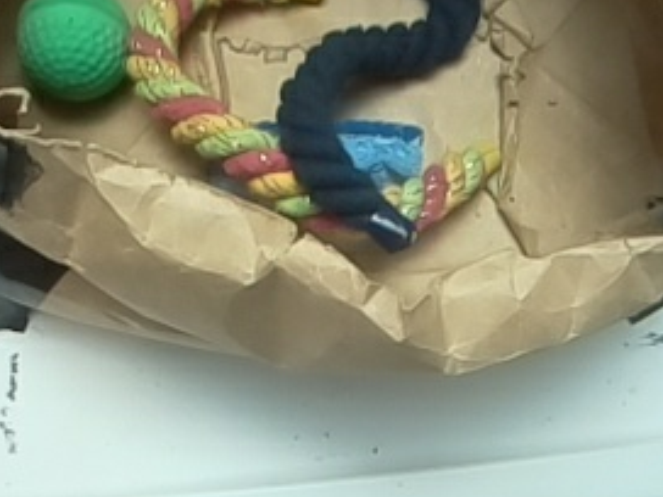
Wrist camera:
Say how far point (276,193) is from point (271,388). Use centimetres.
Roughly 7.8 centimetres in a straight line.
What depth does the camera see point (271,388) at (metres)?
It's 0.290 metres away.
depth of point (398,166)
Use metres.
The depth is 0.275 metres.
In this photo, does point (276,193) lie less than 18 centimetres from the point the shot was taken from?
no
